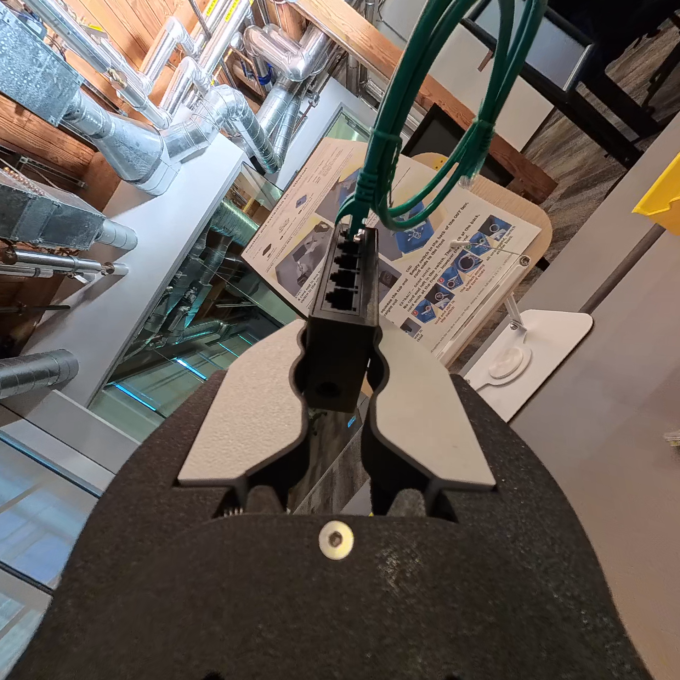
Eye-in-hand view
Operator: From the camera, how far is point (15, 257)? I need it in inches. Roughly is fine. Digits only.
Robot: 69
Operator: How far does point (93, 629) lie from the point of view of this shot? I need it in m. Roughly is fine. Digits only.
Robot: 0.04
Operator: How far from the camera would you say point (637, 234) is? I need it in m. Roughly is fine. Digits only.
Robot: 0.43
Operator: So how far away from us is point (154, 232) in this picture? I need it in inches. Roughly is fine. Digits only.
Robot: 103
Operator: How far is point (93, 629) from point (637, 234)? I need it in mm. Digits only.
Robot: 646
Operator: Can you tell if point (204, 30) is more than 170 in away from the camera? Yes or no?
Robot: No
